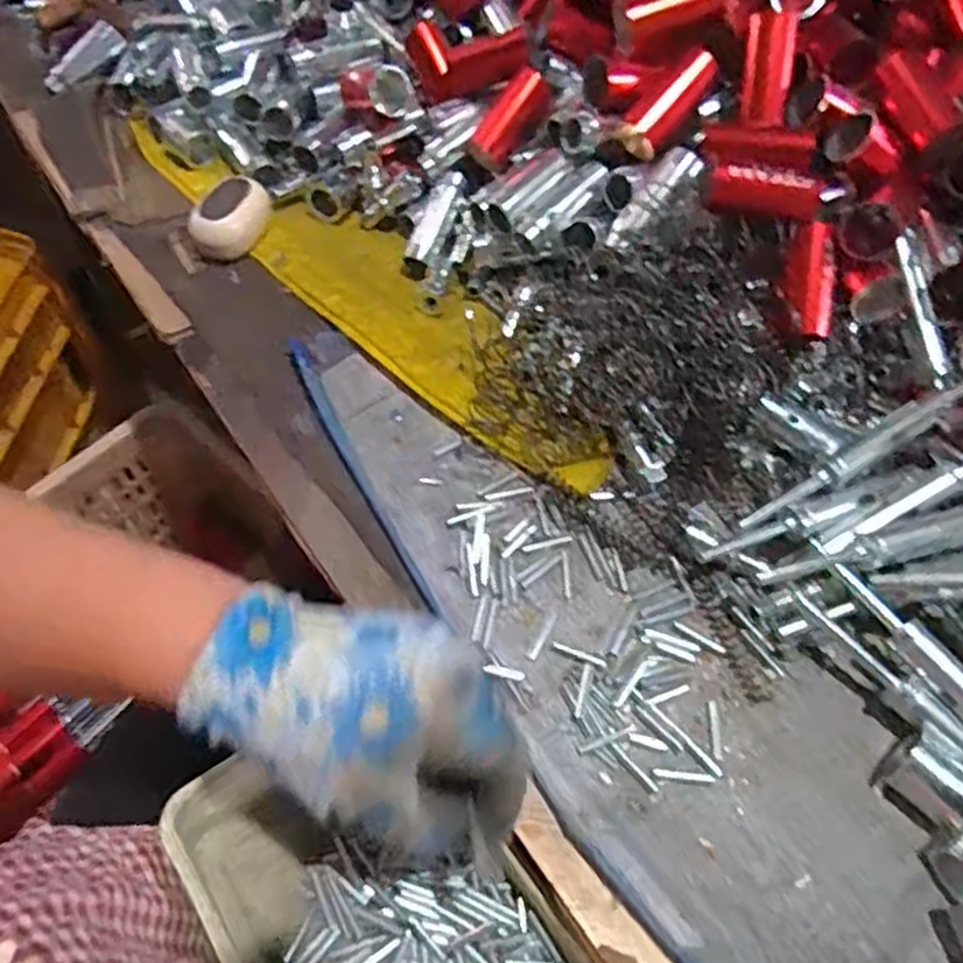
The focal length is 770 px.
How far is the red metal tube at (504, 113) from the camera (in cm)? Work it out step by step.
Opposite edges: (542, 76), (478, 163)
True size ~ 7.3 cm
Apparent size = sqrt((542 - 478)**2 + (163 - 76)**2) = 108 px
Distance from the camera = focal length * true size / apparent size = 770 * 7.3 / 108 = 52.0 cm
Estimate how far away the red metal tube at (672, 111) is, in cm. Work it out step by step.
Opposite edges: (625, 150), (715, 60)
True size ~ 7.7 cm
Apparent size = sqrt((715 - 625)**2 + (150 - 60)**2) = 127 px
Distance from the camera = focal length * true size / apparent size = 770 * 7.7 / 127 = 46.7 cm
